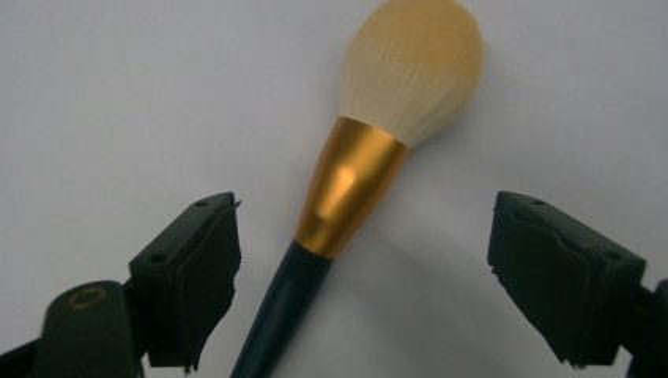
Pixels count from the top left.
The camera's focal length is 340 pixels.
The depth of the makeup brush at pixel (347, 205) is 11.5 centimeters.
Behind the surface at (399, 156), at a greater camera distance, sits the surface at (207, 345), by 2.3 centimeters.
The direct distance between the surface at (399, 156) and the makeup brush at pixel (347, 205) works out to 2.4 centimeters.
